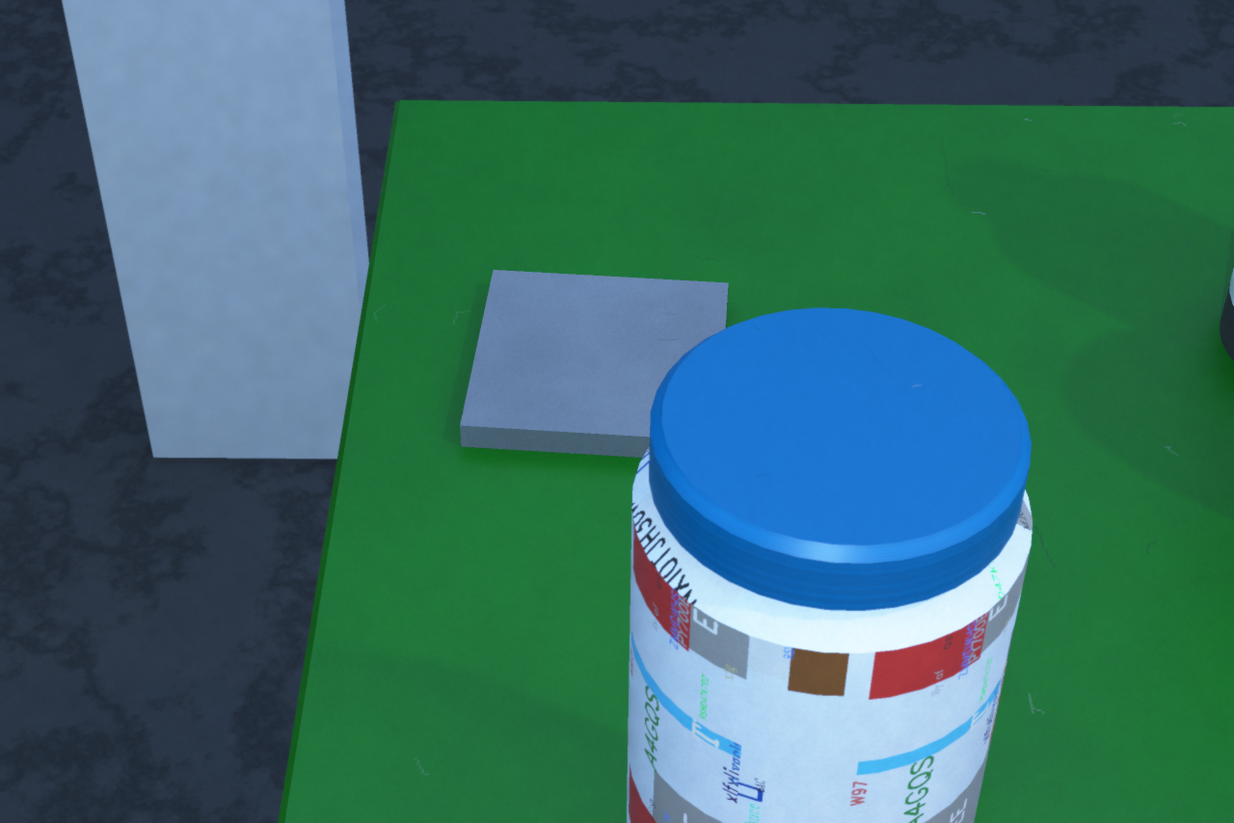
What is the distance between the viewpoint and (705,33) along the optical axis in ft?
7.758

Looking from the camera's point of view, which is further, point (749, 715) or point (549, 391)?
point (549, 391)

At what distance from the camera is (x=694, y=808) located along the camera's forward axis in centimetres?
36.3

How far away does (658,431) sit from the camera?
333 millimetres

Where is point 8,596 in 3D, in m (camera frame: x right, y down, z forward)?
(-0.513, 0.156, 1.664)

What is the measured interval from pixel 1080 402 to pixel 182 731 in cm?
112.2

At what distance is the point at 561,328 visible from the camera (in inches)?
22.96

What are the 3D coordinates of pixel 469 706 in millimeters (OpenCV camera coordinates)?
(-36, 72, 484)

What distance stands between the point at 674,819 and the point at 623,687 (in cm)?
12.0

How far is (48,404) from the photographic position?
184.9 cm

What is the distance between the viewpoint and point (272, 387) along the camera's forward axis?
1733 mm

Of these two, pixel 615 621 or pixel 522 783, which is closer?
pixel 522 783

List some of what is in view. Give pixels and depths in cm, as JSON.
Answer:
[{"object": "jar", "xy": [823, 574], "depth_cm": 31.4}]

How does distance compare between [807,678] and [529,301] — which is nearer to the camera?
[807,678]

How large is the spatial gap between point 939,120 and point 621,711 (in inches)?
11.30

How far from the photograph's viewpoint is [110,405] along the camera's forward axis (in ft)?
6.063

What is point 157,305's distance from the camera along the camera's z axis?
1.673 metres

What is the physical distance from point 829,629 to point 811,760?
31 millimetres
